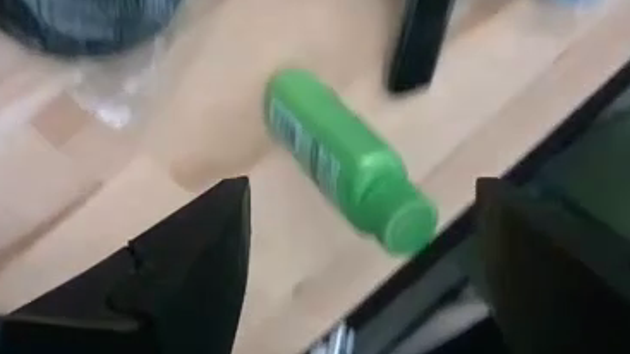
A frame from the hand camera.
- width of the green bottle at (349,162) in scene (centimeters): 3
